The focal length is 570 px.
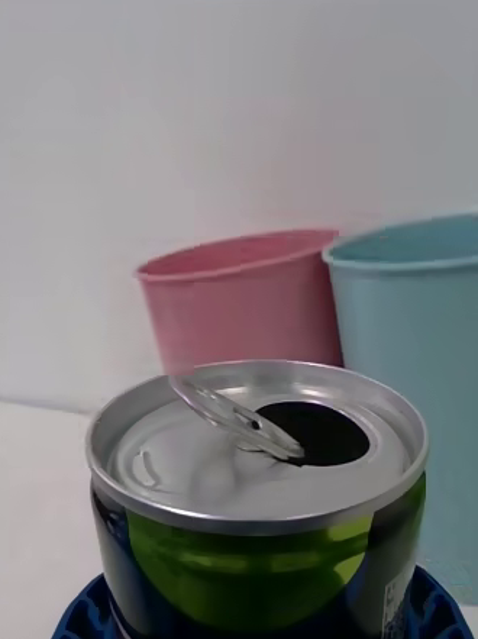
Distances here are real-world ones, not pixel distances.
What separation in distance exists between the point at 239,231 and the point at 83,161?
0.669 feet

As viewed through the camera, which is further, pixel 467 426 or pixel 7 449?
pixel 7 449

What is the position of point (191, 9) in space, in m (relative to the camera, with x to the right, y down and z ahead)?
(-0.038, -0.253, 0.494)

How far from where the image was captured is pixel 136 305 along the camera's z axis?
654 millimetres

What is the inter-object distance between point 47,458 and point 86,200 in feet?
1.02

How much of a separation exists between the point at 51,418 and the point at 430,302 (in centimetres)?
66.5

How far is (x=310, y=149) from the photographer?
475 millimetres

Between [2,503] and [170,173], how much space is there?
38.8 cm

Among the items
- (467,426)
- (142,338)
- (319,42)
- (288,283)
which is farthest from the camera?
(142,338)

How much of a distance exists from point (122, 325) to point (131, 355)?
0.04m

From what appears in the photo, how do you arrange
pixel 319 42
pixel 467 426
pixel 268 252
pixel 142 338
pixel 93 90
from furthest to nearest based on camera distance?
pixel 142 338 → pixel 93 90 → pixel 268 252 → pixel 319 42 → pixel 467 426

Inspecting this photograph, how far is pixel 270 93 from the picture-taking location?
47.9 centimetres

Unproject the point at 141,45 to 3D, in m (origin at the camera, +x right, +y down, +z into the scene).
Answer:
(-0.086, -0.242, 0.534)

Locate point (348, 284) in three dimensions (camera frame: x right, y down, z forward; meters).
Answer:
(0.062, -0.019, 0.327)

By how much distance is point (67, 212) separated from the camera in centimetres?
66.7

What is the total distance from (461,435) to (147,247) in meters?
0.40

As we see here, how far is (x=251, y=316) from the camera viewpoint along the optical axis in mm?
385

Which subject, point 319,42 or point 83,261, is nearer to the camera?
point 319,42

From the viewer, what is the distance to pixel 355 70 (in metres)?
0.43

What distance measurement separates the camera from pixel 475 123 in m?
0.40

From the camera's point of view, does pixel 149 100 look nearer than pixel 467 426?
No

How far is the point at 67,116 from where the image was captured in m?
0.62

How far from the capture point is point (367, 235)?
413 mm
